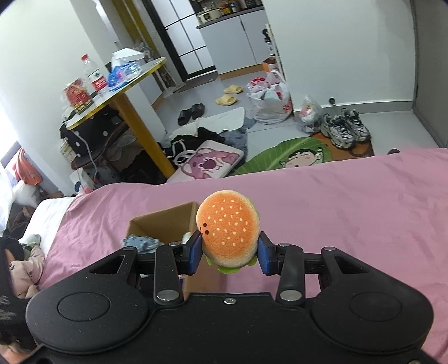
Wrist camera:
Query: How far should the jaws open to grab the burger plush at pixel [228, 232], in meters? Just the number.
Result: 0.036
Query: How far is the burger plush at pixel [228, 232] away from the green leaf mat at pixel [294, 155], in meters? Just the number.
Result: 1.041
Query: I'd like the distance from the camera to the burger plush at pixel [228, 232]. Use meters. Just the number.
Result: 0.119
